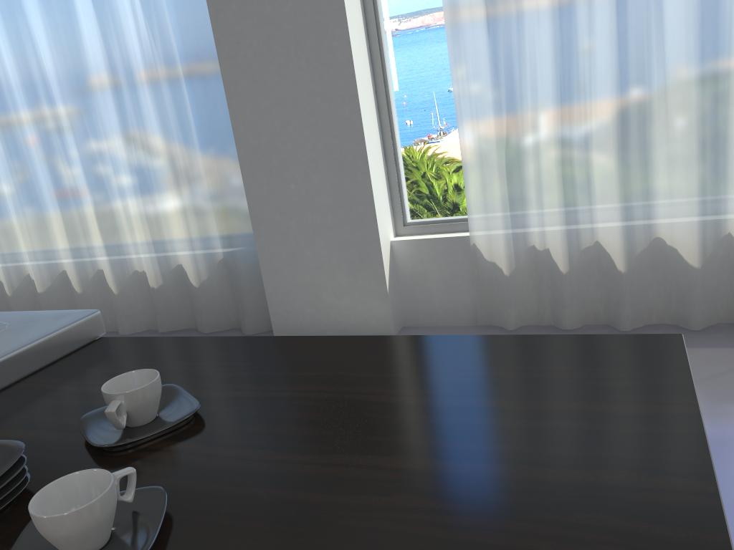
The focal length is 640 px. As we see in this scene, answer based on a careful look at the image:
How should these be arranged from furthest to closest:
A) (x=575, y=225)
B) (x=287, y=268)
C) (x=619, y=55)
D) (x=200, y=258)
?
(x=200, y=258) > (x=287, y=268) > (x=575, y=225) > (x=619, y=55)

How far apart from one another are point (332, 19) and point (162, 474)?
8.93ft

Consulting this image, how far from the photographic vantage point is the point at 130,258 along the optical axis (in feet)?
13.4

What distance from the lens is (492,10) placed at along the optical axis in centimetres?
284

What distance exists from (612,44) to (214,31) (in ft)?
6.37

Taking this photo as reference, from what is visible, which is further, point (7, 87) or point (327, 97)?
point (7, 87)

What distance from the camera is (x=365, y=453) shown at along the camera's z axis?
2.40 ft

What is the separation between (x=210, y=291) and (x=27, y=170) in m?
1.51

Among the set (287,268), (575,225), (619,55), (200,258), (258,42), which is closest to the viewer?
(619,55)

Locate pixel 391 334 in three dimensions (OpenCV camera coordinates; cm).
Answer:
(13, 32, 345)

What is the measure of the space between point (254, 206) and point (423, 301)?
1.07 m

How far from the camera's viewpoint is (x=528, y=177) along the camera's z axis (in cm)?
306

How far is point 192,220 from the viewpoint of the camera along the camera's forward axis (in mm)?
3762

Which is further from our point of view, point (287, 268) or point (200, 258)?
point (200, 258)

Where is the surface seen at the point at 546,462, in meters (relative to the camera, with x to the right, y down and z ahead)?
(0.19, 0.19, 0.66)

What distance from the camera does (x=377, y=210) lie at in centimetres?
329

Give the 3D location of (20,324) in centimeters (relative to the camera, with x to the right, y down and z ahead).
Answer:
(-71, 10, 131)

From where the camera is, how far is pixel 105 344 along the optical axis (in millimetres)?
1276

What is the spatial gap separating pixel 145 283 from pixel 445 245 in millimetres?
1991

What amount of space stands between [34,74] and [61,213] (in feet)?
2.81

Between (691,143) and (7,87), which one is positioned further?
(7,87)

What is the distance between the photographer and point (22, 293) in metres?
4.48

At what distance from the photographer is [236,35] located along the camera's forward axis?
3.25 meters
